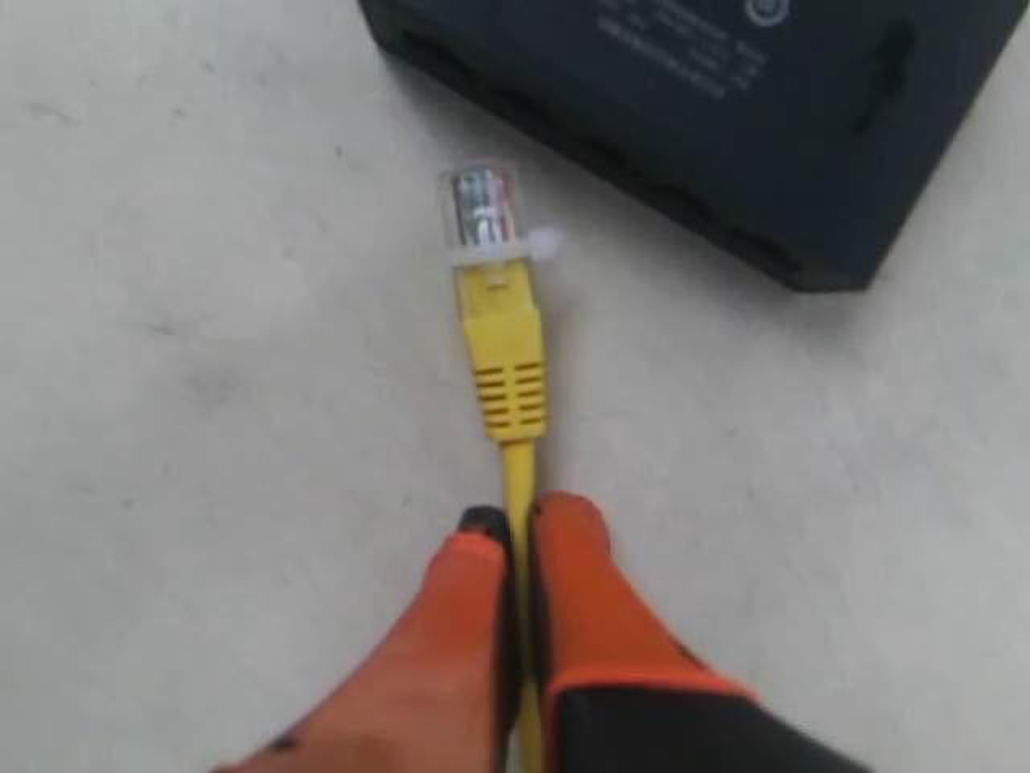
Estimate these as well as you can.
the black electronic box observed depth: 10.9cm
